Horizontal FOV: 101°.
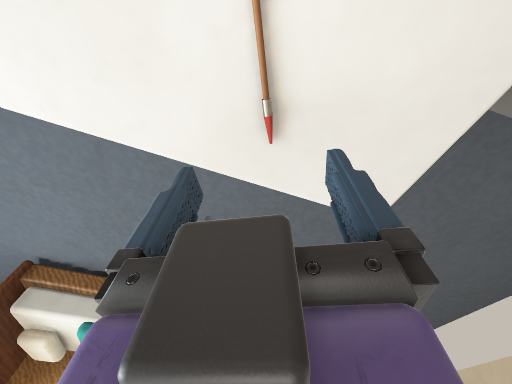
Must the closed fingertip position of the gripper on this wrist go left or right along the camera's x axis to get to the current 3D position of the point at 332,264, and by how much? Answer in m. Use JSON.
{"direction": "right", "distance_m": 0.021}

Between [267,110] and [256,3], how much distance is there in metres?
0.15

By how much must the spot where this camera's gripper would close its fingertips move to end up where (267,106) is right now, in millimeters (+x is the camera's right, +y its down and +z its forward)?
(19, -147, 240)

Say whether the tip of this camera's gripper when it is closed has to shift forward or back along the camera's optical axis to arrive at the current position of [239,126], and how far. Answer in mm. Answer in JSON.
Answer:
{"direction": "forward", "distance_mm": 283}

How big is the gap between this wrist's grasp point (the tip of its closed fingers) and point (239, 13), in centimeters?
31.7

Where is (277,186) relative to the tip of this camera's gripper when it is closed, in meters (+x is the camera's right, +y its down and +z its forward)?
(0.051, -0.001, 0.375)

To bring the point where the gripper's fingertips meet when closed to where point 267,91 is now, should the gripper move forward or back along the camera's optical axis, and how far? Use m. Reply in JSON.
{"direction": "forward", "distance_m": 0.228}

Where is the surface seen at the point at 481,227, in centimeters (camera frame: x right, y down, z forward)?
(175.3, 27.6, 164.8)

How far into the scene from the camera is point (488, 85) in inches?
15.01

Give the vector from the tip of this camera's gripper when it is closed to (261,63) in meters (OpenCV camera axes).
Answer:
(0.006, -0.204, 0.201)

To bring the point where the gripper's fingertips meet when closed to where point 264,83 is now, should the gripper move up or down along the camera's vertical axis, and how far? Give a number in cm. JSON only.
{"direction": "up", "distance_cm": 18.0}

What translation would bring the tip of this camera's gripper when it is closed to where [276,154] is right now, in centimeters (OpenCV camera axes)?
(4.3, -7.1, 32.0)

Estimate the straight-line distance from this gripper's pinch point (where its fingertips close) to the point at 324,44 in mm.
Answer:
321

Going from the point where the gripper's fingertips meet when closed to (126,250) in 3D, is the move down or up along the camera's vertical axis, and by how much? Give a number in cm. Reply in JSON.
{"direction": "down", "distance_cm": 3.9}

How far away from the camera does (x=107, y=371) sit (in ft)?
0.17

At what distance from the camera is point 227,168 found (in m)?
0.50

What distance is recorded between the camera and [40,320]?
1.85m

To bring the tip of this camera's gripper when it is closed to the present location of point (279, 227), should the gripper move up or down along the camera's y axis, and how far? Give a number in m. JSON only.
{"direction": "down", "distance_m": 0.022}
